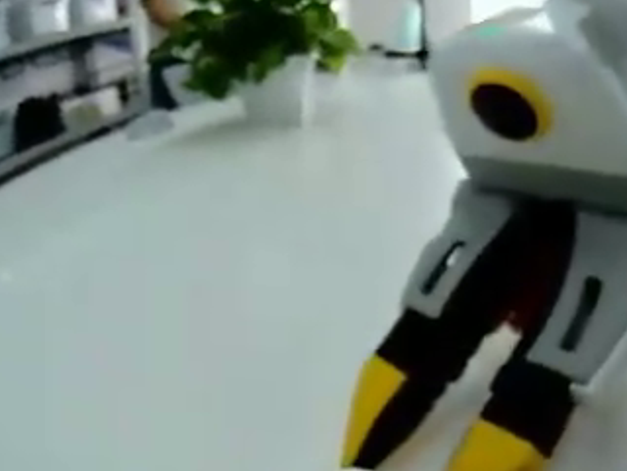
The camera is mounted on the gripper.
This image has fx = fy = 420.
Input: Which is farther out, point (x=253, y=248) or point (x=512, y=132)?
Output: point (x=253, y=248)
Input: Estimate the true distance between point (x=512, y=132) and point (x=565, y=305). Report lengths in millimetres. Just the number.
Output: 55
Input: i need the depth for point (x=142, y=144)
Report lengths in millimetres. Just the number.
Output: 813
